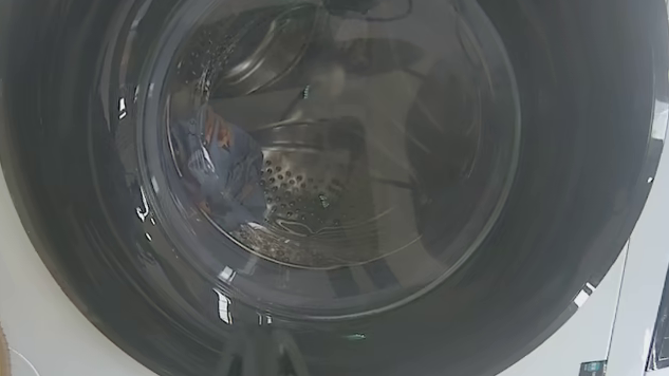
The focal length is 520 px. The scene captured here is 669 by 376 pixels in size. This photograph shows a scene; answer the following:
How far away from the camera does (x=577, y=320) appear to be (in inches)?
18.23

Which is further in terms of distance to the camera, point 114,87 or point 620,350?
point 620,350

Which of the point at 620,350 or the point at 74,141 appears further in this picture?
the point at 620,350

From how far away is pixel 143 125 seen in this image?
1.378 feet

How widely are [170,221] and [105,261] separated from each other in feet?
0.217

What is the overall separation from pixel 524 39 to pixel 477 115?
6.1cm

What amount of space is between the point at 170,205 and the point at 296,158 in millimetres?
118

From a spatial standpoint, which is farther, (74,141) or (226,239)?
(226,239)

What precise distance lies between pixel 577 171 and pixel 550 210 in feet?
0.111

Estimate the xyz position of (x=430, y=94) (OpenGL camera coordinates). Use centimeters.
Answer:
(7.3, 6.9, -42.6)

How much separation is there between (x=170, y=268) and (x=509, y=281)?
28.3 cm

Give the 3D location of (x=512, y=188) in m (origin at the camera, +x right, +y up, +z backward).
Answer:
(0.135, -0.003, -0.416)

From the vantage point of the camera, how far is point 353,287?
1.535 feet

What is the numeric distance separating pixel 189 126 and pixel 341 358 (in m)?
0.242

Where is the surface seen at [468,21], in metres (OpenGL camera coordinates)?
(0.094, 0.114, -0.401)

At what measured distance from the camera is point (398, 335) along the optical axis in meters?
0.433

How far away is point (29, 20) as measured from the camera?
34.8 cm

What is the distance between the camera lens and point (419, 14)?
0.408 m

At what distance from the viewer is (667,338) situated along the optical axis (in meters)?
0.474

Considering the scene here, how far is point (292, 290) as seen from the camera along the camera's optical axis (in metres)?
0.470

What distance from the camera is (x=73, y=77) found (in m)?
0.366
